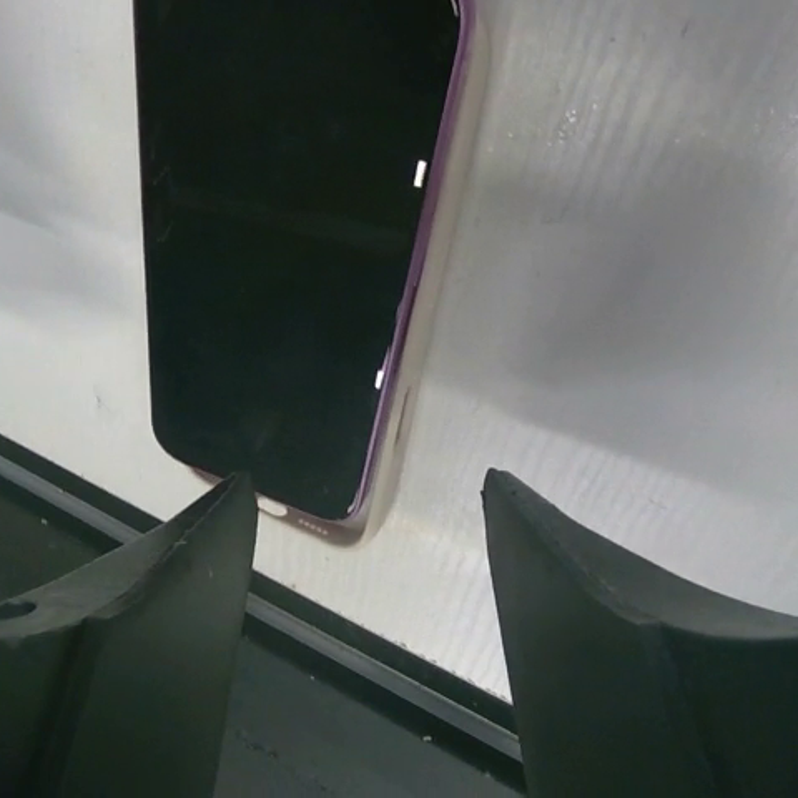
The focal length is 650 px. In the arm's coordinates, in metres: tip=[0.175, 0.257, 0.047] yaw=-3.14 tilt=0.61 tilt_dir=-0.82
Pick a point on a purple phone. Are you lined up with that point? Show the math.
Purple phone: pixel (310, 125)
Spot straight below the gripper: (428, 418)
Gap right in the picture ≈ -0.023 m
Gap up in the picture ≈ 0.075 m
Picture right, in the arm's axes = (cos(yaw), sin(yaw)) = (cos(-3.14), sin(-3.14)) = (-1.000, -0.002)
Picture up, in the arm's axes = (-sin(yaw), cos(yaw)) = (0.002, -1.000)
Move = gap right × picture right + gap up × picture up = -0.023 × (-1.000, -0.002) + 0.075 × (0.002, -1.000) = (0.023, -0.075) m
Target = tip + move = (0.175, 0.257) + (0.023, -0.075) = (0.198, 0.182) m
Length of the move = √(0.023² + (-0.075)²) = 0.078 m
Lined up (within 0.02 m)? 0.078 ≥ 0.02, so no
